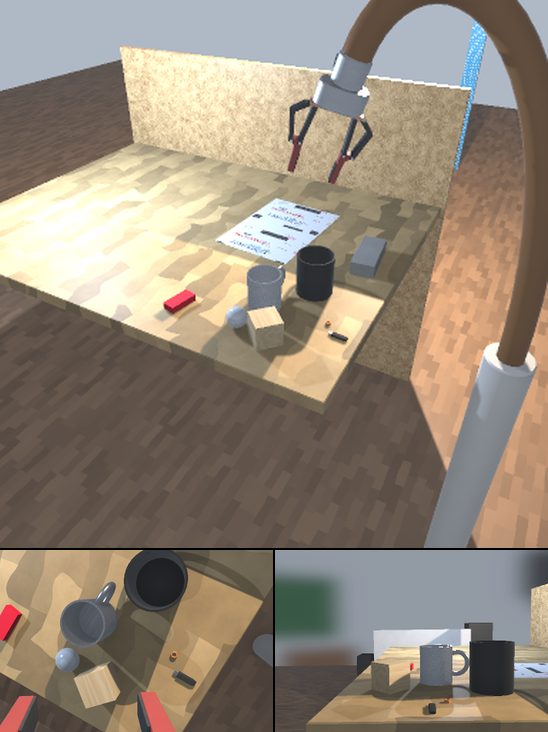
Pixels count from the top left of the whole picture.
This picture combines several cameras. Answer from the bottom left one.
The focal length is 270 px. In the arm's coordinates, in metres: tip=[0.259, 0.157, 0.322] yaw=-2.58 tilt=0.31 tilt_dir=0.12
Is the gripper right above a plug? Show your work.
Plug: at (184, 677)
Where the gripper would land: (145, 635)
Error right in the image ≈ 0.065 m
Error up in the image ≈ -0.069 m
Image right, in the arm's axes = (cos(yaw), sin(yaw)) = (cos(-2.58), sin(-2.58)) = (-0.846, -0.533)
Image up, in the arm's axes = (-sin(yaw), cos(yaw)) = (0.533, -0.846)
Move = error right · image right + error up · image up = 0.065 · (-0.846, -0.533) + (-0.069) · (0.533, -0.846) = (-0.092, 0.024) m
Target = tip + move = (0.259, 0.157) + (-0.092, 0.024) = (0.167, 0.181) m
Distance to move = √((-0.092)² + 0.024²) = 0.095 m
Lined up (within 0.02 m)? 0.095 ≥ 0.02, so no
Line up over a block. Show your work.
Block: at (98, 684)
Where the gripper would land: (145, 635)
Error right in the image ≈ -0.069 m
Error up in the image ≈ -0.074 m
Image right, in the arm's axes = (cos(yaw), sin(yaw)) = (cos(-2.58), sin(-2.58)) = (-0.846, -0.533)
Image up, in the arm's axes = (-sin(yaw), cos(yaw)) = (0.533, -0.846)
Move = error right · image right + error up · image up = -0.069 · (-0.846, -0.533) + (-0.074) · (0.533, -0.846) = (0.019, 0.099) m
Target = tip + move = (0.259, 0.157) + (0.019, 0.099) = (0.278, 0.256) m
Distance to move = √(0.019² + 0.099²) = 0.101 m
Lined up to begin with (within 0.02 m)? 0.101 ≥ 0.02, so no
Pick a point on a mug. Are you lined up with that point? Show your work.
Mug: at (155, 577)
Where the gripper would land: (145, 635)
Error right in the image ≈ 0.017 m
Error up in the image ≈ 0.093 m
Image right, in the arm's axes = (cos(yaw), sin(yaw)) = (cos(-2.58), sin(-2.58)) = (-0.846, -0.533)
Image up, in the arm's axes = (-sin(yaw), cos(yaw)) = (0.533, -0.846)
Move = error right · image right + error up · image up = 0.017 · (-0.846, -0.533) + 0.093 · (0.533, -0.846) = (0.035, -0.088) m
Target = tip + move = (0.259, 0.157) + (0.035, -0.088) = (0.294, 0.069) m
Distance to move = √(0.035² + (-0.088)²) = 0.095 m
Lined up (within 0.02 m)? 0.095 ≥ 0.02, so no
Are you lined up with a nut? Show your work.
Nut: at (173, 656)
Where the gripper would land: (145, 635)
Error right in the image ≈ 0.046 m
Error up in the image ≈ -0.034 m
Image right, in the arm's axes = (cos(yaw), sin(yaw)) = (cos(-2.58), sin(-2.58)) = (-0.846, -0.533)
Image up, in the arm's axes = (-sin(yaw), cos(yaw)) = (0.533, -0.846)
Move = error right · image right + error up · image up = 0.046 · (-0.846, -0.533) + (-0.034) · (0.533, -0.846) = (-0.057, 0.004) m
Target = tip + move = (0.259, 0.157) + (-0.057, 0.004) = (0.202, 0.161) m
Distance to move = √((-0.057)² + 0.004²) = 0.057 m
Lined up (within 0.02 m)? 0.057 ≥ 0.02, so no
